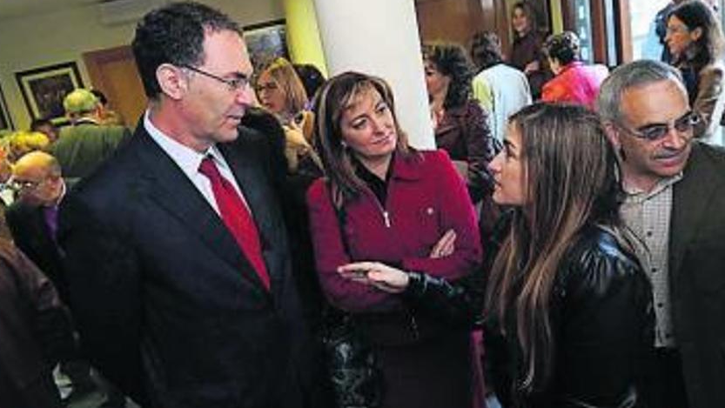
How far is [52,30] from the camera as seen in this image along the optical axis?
7.69 m

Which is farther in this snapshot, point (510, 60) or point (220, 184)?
point (510, 60)

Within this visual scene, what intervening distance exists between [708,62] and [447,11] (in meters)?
5.04

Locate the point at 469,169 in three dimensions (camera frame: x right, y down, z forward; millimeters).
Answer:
(406, -132, 2362)

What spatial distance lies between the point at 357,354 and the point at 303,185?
522 mm

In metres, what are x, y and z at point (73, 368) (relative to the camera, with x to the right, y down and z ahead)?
(-1.57, 0.89, 3.36)

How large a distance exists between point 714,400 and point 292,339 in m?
1.04

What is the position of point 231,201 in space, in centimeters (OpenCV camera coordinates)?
(-32, -1, 152)

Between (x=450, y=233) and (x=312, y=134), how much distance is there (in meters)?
0.64

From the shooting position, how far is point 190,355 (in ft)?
4.81

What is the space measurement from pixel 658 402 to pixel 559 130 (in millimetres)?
707

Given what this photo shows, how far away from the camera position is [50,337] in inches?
82.1

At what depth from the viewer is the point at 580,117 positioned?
1.32 meters

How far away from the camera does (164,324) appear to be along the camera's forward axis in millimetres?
1457

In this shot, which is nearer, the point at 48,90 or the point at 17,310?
the point at 17,310

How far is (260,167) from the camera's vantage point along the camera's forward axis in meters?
1.67

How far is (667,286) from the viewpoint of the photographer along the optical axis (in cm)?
149

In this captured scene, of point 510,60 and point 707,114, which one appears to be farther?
point 510,60

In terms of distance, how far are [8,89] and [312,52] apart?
3972mm

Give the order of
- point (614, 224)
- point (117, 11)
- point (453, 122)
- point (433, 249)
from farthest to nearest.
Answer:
point (117, 11) → point (453, 122) → point (433, 249) → point (614, 224)

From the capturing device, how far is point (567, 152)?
4.29ft

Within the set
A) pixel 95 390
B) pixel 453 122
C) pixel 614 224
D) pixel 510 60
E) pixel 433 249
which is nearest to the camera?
pixel 614 224

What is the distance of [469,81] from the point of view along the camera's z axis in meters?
2.66
